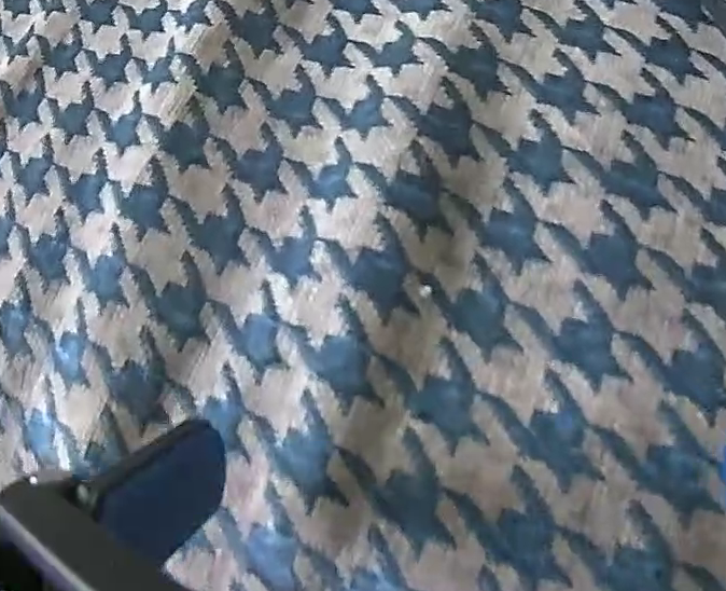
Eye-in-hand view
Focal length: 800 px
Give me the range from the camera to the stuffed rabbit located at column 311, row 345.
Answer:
No stuffed rabbit visible
Where in the image can you see a houndstooth bed?
Answer:
column 276, row 101
